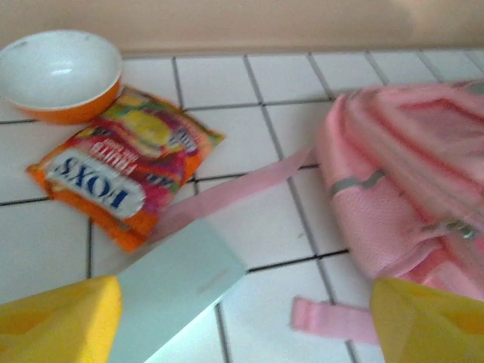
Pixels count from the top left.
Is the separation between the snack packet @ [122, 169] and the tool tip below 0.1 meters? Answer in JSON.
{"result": false}
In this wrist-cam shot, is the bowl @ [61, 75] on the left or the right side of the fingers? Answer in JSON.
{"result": "left"}
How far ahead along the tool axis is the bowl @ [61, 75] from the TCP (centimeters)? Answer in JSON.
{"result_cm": 26.5}
